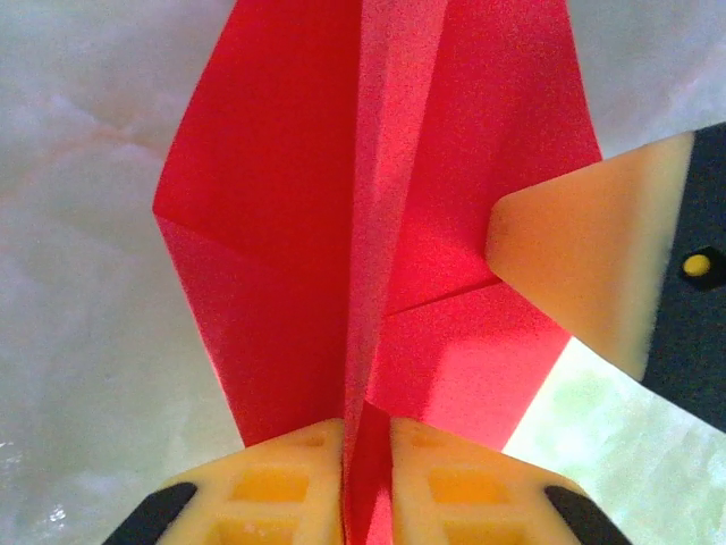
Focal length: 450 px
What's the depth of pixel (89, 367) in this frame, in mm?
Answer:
80
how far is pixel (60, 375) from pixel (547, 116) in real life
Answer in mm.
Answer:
121
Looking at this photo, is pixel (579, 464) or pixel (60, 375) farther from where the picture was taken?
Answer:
pixel (579, 464)
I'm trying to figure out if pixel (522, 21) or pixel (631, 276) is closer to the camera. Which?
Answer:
pixel (631, 276)
